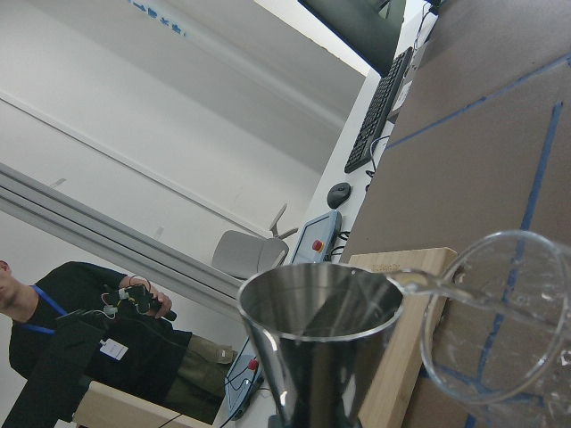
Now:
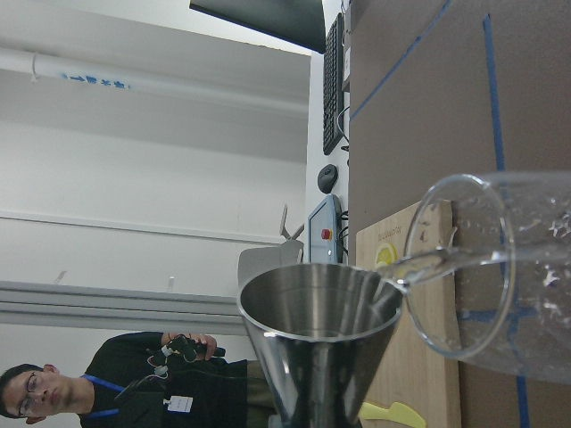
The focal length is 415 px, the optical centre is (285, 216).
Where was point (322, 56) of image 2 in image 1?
[379, 80]
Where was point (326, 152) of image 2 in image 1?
[346, 170]
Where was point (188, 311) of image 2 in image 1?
[166, 264]
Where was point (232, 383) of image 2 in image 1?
[170, 349]
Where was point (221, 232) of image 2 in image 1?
[215, 205]
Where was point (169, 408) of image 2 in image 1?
[102, 349]
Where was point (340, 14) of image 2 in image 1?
[410, 48]
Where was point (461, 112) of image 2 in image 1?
[499, 182]
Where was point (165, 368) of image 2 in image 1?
[115, 310]
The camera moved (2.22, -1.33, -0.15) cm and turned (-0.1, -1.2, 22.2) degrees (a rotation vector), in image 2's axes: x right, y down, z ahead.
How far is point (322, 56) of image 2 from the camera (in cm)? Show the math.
Same point in image 1: (379, 80)
Lens distortion: small
With the camera's turn undone = (379, 80) rotated by (0.1, 1.2, -22.2) degrees = (329, 52)
Shift in x = 329 - 322 = 7 px, too small to triangulate
Depth ≈ 149.5 cm
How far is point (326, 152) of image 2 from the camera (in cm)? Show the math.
Same point in image 1: (346, 170)
Lens distortion: small
With the camera's turn undone = (346, 170) rotated by (0.1, 1.2, -22.2) degrees = (333, 148)
Shift in x = 333 - 326 = 7 px, too small to triangulate
Depth ≈ 129.0 cm
